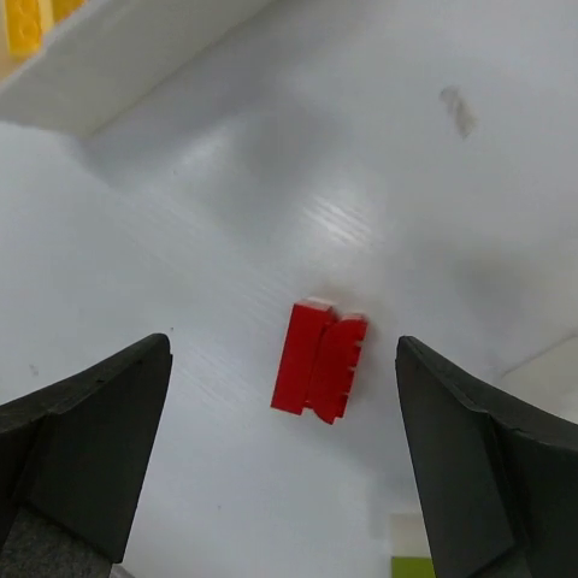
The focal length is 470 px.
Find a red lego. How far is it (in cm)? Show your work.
Pixel: (322, 346)
Endpoints: (306, 406), (332, 308)
Size in the image = √((332 - 306)² + (406 - 308)²) = 101 px
Physical size ≈ 5.9 cm
Depth = focal length × physical size / size in the image = 470 × 5.9 / 101 = 27.5 cm
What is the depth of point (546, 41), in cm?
26.7
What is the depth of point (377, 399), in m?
0.30
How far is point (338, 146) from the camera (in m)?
0.29
